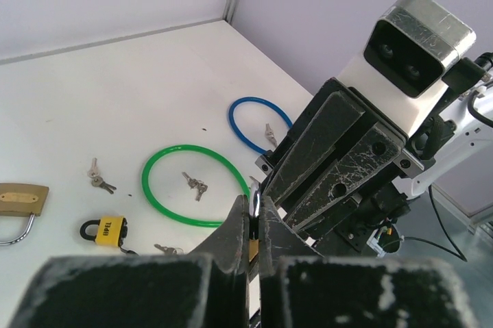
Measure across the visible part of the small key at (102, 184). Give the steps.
Real size ≈ 4.5 cm
Endpoints: (92, 178), (113, 192)
Apparent size = sqrt((113 - 92)^2 + (192 - 178)^2) = 25 px
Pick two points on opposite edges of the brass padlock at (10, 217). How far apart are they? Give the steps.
Real size ≈ 9.5 cm
Endpoints: (1, 245), (23, 184)
Apparent size = sqrt((23 - 1)^2 + (245 - 184)^2) = 65 px
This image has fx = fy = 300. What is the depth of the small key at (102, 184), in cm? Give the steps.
Depth = focal length * real size / apparent size = 300 * 4.5 / 25 = 54.0 cm
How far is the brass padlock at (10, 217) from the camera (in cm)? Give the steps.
Depth = focal length * real size / apparent size = 300 * 9.5 / 65 = 43.8 cm
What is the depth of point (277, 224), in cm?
10.3
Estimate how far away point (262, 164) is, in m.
0.238
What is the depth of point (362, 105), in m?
0.171
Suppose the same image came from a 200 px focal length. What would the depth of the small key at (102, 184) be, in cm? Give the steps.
Depth = focal length * real size / apparent size = 200 * 4.5 / 25 = 36.0 cm
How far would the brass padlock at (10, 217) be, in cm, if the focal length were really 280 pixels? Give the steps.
Depth = focal length * real size / apparent size = 280 * 9.5 / 65 = 40.9 cm
